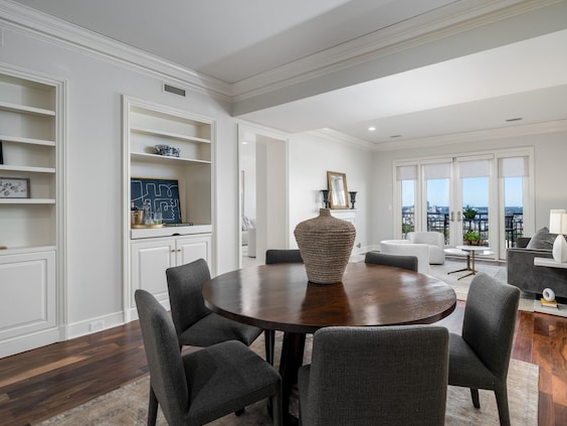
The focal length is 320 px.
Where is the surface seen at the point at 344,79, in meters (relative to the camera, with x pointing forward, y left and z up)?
(3.30, -0.63, 1.37)

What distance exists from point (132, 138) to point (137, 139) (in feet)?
0.18

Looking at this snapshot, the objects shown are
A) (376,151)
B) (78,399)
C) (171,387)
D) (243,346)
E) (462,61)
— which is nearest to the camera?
(171,387)

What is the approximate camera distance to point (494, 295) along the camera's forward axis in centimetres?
148

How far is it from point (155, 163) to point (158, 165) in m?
0.05

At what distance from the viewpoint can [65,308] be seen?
2.91 m

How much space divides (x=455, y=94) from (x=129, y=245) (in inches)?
150

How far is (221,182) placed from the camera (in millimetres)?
4226

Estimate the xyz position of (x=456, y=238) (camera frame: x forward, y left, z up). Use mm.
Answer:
(7214, -3930, -572)

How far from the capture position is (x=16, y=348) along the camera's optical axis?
266 cm

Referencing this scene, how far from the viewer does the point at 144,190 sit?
3799 millimetres

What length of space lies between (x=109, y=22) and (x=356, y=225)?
5928 mm

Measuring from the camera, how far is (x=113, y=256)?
10.6 feet

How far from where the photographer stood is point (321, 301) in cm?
150

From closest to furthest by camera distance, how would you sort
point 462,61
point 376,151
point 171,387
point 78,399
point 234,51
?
point 171,387 < point 78,399 < point 462,61 < point 234,51 < point 376,151

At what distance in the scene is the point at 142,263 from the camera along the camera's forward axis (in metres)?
3.46

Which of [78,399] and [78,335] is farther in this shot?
[78,335]

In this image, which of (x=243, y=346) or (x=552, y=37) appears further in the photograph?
(x=552, y=37)

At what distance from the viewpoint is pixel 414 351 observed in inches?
36.1

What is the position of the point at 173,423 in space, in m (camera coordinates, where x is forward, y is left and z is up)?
(1.20, 0.41, -0.78)

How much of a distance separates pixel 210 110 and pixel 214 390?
139 inches

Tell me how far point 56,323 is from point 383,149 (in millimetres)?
7397

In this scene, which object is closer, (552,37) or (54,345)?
(552,37)
